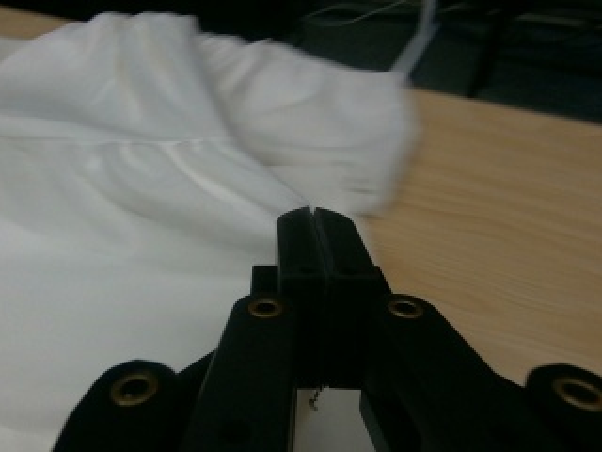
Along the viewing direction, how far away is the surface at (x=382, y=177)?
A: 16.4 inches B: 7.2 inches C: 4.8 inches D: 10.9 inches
D
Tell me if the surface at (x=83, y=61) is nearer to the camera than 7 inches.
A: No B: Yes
A
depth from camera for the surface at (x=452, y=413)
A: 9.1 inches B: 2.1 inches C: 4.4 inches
B
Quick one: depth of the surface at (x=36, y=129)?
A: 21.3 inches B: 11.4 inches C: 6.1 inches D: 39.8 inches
B
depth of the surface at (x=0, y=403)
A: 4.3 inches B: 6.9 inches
B
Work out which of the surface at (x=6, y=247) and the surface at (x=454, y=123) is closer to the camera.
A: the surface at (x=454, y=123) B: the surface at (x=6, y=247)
B
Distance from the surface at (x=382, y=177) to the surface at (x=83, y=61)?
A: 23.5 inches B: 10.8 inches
B
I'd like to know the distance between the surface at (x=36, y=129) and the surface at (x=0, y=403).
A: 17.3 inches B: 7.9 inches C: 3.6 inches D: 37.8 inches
B
